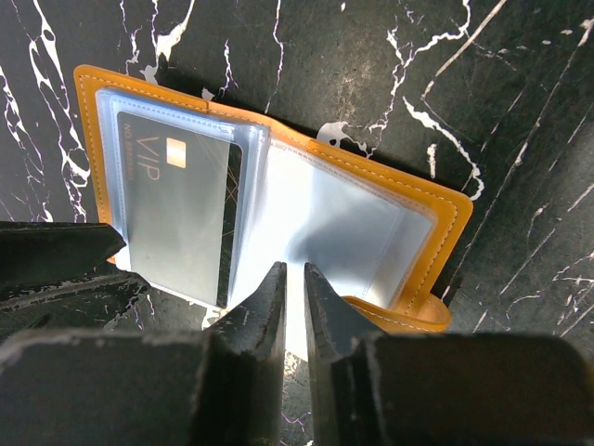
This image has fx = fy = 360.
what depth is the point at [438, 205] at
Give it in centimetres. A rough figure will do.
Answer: 12 centimetres
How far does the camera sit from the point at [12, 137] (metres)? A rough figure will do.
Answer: 0.23 metres
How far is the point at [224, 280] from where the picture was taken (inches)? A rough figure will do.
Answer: 7 inches
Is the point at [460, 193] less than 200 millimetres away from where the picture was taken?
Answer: Yes
